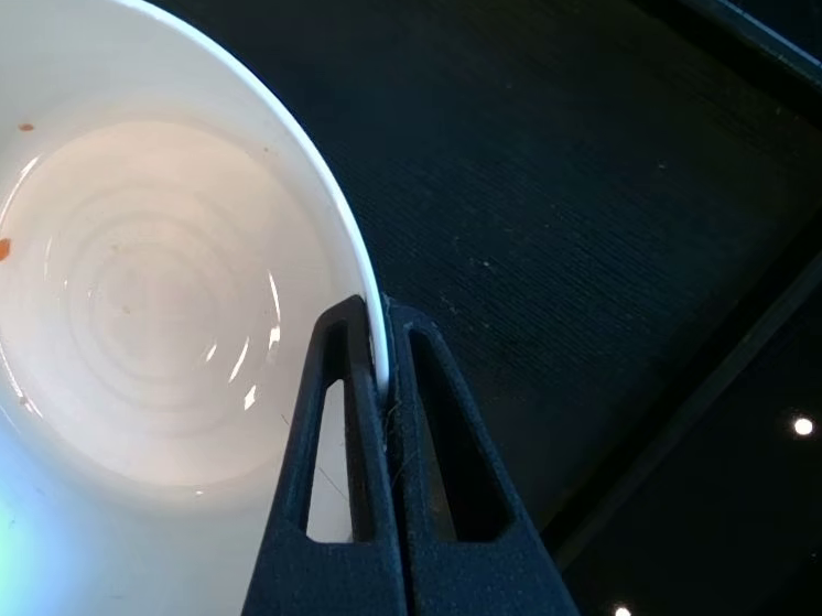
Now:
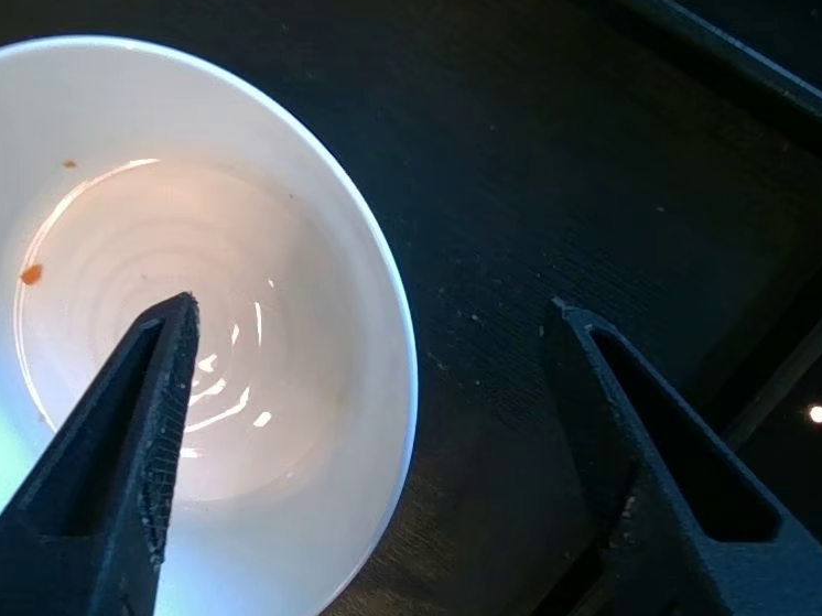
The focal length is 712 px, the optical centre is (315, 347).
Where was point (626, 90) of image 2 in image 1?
[633, 53]
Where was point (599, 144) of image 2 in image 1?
[607, 103]
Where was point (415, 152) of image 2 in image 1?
[435, 107]
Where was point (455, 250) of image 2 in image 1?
[470, 200]
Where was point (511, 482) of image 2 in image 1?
[515, 420]
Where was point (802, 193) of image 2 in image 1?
[792, 152]
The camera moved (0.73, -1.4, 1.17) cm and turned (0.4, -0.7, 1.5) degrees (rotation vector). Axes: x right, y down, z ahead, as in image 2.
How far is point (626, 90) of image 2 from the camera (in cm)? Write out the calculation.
Same point in image 1: (633, 53)
Lens distortion: small
Corrected for the turn = (633, 53) rotated by (-0.4, 0.7, -1.5) degrees = (635, 49)
Parallax in y = 49 − 90 = -41 px
Pixels from centre = 49 − 347 = -298 px
Depth = (focal length × move down − pixels from centre × move ahead) / parallax = (712 × (-1.4) − (-298) × 1.17) / (-41) = (-996.8 − (-348.66)) / (-41) = -648.14 / (-41) = 15.8 cm
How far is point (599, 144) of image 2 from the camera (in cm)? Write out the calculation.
Same point in image 1: (607, 103)
Lens distortion: small
Corrected for the turn = (607, 103) rotated by (-0.4, 0.7, -1.5) degrees = (610, 100)
Parallax in y = 100 − 144 = -44 px
Pixels from centre = 100 − 347 = -247 px
Depth = (focal length × move down − pixels from centre × move ahead) / parallax = (712 × (-1.4) − (-247) × 1.17) / (-44) = (-996.8 − (-288.99)) / (-44) = -707.81 / (-44) = 16.1 cm
